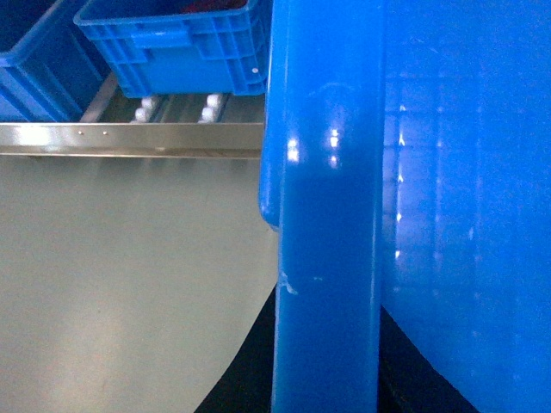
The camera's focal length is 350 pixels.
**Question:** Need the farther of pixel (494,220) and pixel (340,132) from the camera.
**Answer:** Pixel (494,220)

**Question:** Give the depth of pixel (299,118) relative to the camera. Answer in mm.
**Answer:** 64 mm

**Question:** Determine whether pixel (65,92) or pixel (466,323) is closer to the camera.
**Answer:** Pixel (466,323)

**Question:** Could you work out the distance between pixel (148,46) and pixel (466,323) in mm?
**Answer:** 641 mm

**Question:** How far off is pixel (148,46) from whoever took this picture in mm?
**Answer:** 607 mm

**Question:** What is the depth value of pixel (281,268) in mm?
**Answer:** 63 mm

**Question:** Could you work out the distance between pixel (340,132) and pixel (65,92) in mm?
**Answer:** 813 mm

